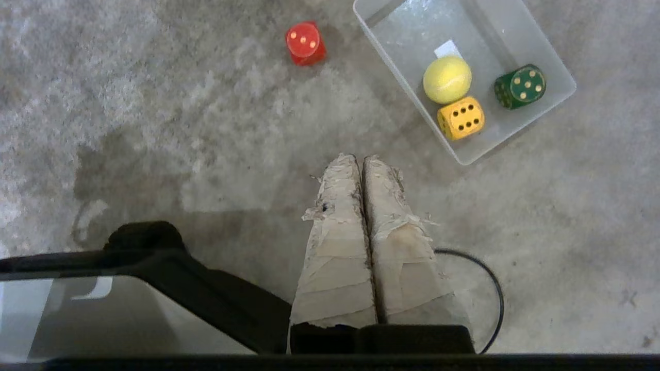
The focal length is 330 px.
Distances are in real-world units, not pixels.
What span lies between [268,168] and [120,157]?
25.5 centimetres

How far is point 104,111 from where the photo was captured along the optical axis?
54.6 centimetres

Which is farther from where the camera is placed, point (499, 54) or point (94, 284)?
point (499, 54)

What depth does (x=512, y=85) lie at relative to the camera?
449 millimetres

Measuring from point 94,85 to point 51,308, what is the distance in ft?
1.242

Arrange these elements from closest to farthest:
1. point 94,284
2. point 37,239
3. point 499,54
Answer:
1. point 94,284
2. point 499,54
3. point 37,239

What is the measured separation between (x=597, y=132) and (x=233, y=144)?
573 mm

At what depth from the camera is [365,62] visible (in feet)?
1.665

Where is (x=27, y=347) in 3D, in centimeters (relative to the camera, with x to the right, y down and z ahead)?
(-30.7, 16.4, 33.4)

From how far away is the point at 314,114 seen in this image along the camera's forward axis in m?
0.524

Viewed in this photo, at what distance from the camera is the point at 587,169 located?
51.4cm

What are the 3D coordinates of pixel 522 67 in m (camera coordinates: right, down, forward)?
(0.262, -0.162, 0.447)

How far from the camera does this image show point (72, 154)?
561 millimetres

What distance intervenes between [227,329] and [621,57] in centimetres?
65.3

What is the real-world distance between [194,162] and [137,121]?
4.56 inches

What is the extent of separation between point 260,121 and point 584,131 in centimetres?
50.7

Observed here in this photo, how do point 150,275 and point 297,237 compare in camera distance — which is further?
point 297,237

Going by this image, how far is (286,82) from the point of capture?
519 mm

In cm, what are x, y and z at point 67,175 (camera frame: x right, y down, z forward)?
(-45.5, -1.9, 56.8)

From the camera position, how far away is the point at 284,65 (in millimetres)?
515

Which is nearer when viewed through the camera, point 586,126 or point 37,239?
point 586,126

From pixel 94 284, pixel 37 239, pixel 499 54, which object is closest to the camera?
pixel 94 284

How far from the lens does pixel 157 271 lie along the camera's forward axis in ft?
1.085
